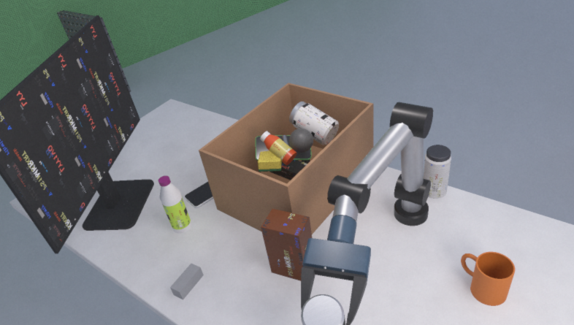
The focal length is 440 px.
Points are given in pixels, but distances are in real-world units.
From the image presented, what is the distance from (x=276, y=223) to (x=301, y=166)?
0.959 ft

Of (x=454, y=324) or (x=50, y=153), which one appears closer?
(x=454, y=324)

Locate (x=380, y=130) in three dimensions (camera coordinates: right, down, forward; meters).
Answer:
(0.582, -0.199, 2.720)

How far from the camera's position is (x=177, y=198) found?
1167mm

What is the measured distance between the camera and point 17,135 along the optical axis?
37.10 inches

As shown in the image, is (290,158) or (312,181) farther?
(290,158)

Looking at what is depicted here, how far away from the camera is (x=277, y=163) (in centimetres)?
118.6

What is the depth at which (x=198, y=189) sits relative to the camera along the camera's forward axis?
1361mm

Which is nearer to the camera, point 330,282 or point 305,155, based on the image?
point 330,282

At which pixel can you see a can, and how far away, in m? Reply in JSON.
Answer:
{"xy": [323, 319], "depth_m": 0.734}

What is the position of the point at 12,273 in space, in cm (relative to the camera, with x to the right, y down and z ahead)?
(-137.7, 55.7, 215.8)

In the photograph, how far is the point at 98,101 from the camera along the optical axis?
1.265 m

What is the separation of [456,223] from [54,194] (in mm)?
1012

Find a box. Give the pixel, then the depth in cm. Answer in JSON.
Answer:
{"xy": [286, 242], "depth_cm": 97.7}

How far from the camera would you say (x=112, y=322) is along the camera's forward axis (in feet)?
6.104

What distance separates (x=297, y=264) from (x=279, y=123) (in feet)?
1.748

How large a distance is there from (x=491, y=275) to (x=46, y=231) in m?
1.030

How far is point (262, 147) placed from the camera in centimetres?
125.5

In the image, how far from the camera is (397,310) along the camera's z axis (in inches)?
37.78

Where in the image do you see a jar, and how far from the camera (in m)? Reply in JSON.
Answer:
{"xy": [314, 122], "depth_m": 1.227}

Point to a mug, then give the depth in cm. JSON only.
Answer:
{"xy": [486, 285], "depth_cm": 91.0}
